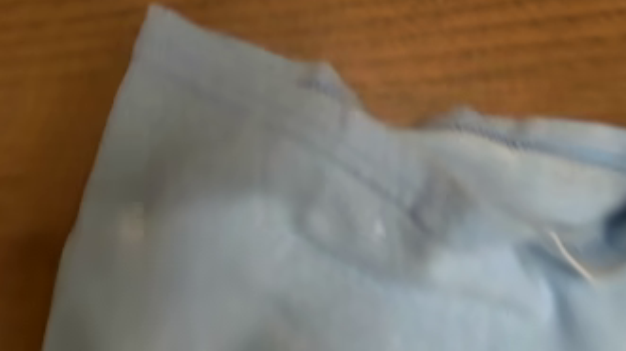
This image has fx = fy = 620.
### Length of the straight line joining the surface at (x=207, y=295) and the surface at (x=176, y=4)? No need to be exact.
9 centimetres.

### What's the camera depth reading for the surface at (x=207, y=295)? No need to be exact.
17 centimetres.

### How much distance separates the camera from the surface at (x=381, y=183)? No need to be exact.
18 centimetres.

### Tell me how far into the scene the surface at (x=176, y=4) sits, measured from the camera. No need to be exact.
18 centimetres.

